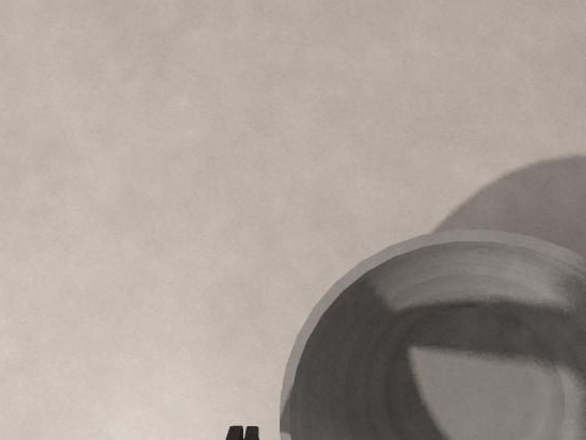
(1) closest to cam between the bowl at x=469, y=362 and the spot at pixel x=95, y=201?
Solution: the bowl at x=469, y=362
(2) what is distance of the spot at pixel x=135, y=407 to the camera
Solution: approx. 20.5 cm
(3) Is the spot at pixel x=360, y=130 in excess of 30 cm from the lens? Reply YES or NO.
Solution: NO
